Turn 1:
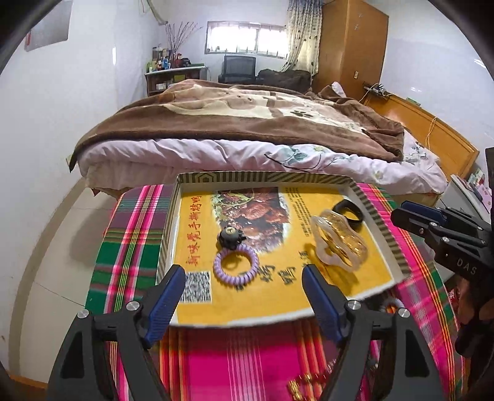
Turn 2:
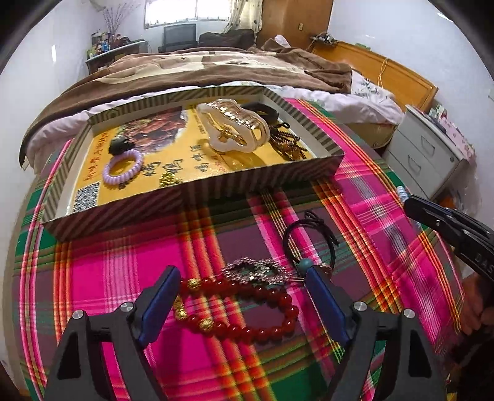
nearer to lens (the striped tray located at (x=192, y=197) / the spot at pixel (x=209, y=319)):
the spot at pixel (x=209, y=319)
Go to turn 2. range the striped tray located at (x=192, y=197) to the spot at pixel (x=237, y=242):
5.3 cm
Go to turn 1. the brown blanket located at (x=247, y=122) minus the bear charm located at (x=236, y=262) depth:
47.6 cm
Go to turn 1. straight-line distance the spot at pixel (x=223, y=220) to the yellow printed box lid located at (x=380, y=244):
25.8 cm
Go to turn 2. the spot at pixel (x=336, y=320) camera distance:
6.8 cm
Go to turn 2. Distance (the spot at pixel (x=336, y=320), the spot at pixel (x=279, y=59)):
173.6 cm
